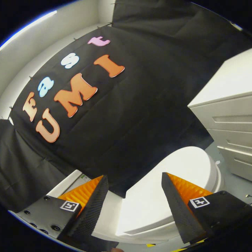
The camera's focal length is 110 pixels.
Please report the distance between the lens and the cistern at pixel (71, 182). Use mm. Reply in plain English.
Roughly 465 millimeters.
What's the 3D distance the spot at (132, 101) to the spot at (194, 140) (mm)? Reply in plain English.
Straight line: 836 millimeters.
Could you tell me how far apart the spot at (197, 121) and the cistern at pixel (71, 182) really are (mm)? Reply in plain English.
roughly 1272 millimeters
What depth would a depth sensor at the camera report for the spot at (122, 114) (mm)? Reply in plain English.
Depth: 1023 millimeters.
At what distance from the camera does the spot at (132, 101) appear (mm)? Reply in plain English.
1010 millimeters from the camera.
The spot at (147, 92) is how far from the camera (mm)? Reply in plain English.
About 1007 millimeters from the camera.
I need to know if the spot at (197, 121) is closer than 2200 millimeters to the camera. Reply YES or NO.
YES
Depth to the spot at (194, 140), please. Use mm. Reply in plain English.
That's 1079 millimeters.
